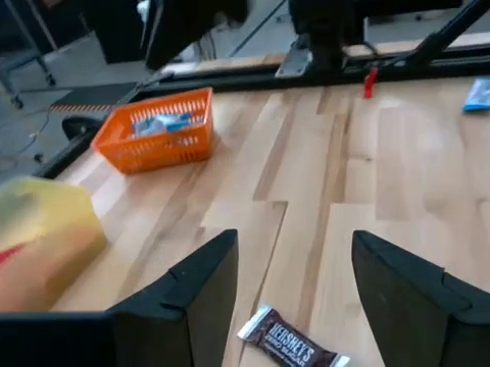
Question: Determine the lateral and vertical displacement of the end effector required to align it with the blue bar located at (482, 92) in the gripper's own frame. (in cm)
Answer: right by 27 / up by 3

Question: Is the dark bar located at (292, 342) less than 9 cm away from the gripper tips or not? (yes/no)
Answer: No.

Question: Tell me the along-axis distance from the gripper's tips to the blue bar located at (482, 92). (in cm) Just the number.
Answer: 35

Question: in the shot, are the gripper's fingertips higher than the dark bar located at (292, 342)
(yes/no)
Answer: Yes.

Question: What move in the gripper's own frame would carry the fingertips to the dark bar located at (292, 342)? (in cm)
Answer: right by 1 / down by 12 / forward by 8

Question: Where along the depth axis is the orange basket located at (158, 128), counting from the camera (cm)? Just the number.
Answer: 43

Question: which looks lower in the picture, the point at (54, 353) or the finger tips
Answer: The point at (54, 353).

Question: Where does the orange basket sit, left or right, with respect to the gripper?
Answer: left

